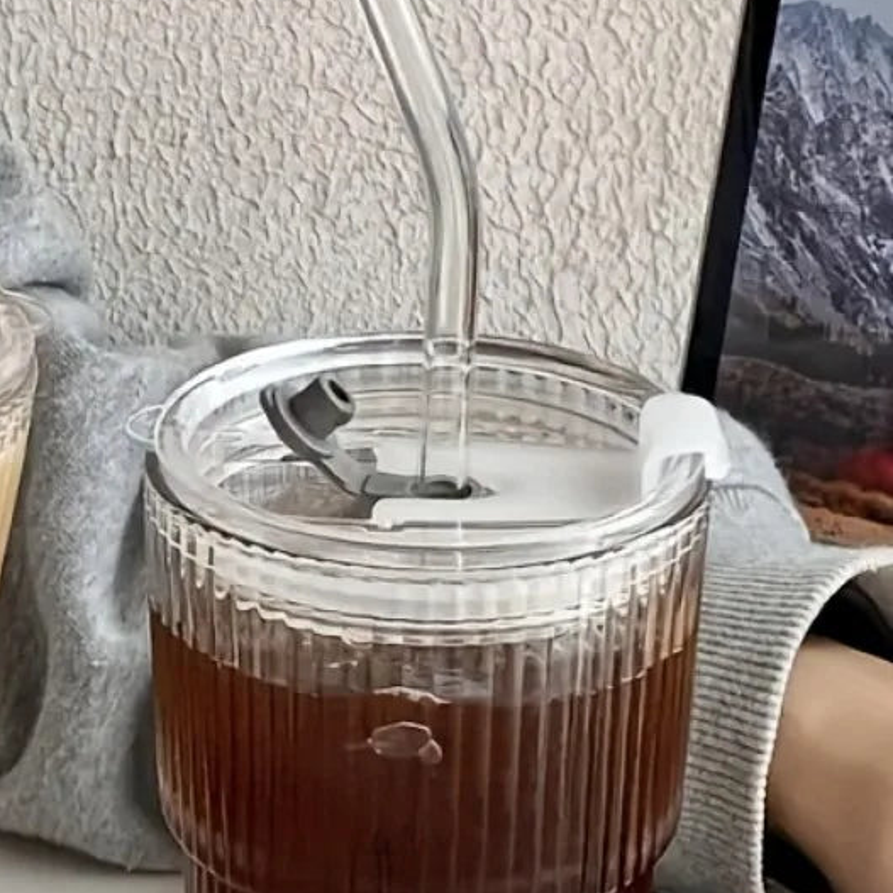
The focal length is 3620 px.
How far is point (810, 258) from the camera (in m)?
0.717
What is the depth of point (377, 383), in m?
0.568
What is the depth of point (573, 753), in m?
0.526
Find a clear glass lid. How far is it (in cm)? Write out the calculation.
Pixel: (521, 458)
Opposite edges: (155, 453), (719, 463)
Size in pixels = √((719 - 155)² + (463 - 453)²) = 564 px
Physical size ≈ 8.6 cm
Depth = focal length × physical size / size in pixels = 3620 × 8.6 / 564 = 55.2 cm
